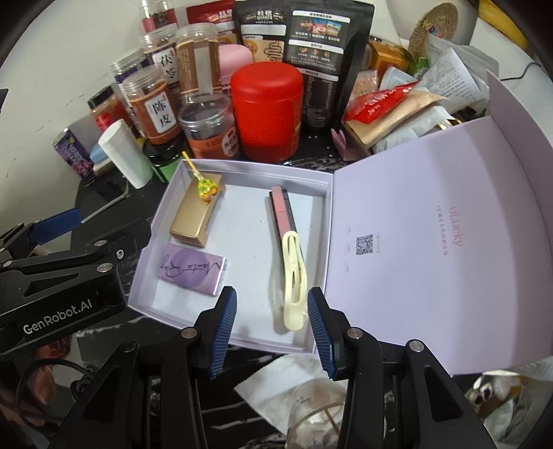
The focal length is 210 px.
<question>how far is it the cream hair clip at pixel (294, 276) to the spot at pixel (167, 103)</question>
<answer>27.8 cm</answer>
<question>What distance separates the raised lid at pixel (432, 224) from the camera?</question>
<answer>13.7 cm</answer>
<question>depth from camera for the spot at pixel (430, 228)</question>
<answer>13.8 cm</answer>
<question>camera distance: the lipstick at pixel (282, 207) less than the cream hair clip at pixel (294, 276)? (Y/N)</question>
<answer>N</answer>
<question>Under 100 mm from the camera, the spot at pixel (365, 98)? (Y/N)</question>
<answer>N</answer>
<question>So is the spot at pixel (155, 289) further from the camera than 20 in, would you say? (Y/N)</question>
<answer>N</answer>
